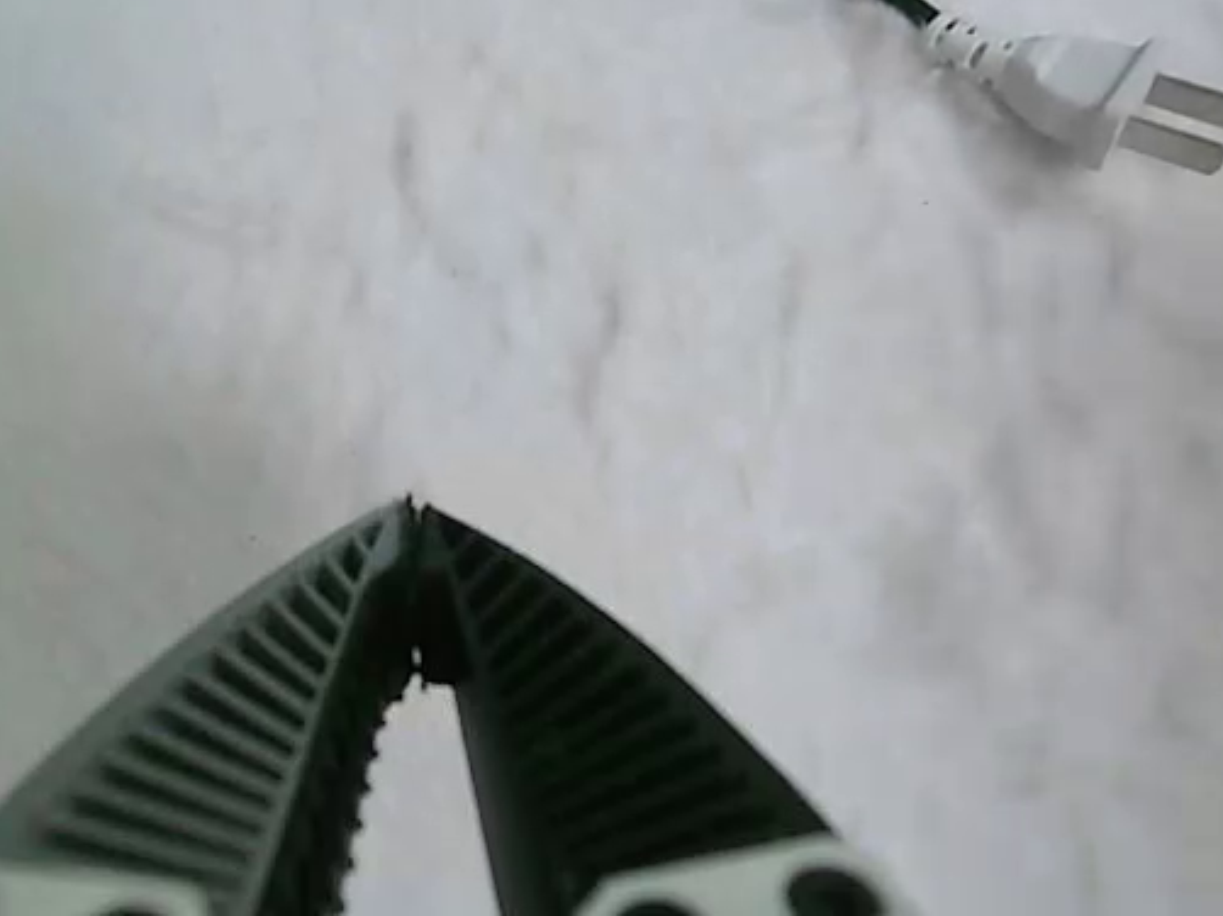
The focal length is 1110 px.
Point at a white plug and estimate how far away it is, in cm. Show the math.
Pixel: (1095, 93)
Opposite edges: (1078, 157), (1094, 39)
Size in the image = √((1094 - 1078)² + (157 - 39)²) = 119 px
Actual size ≈ 1.9 cm
Depth = focal length · actual size / size in the image = 1110 · 1.9 / 119 = 17.7 cm
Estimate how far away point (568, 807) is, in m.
0.085
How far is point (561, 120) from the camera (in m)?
0.188
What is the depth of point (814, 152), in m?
0.180
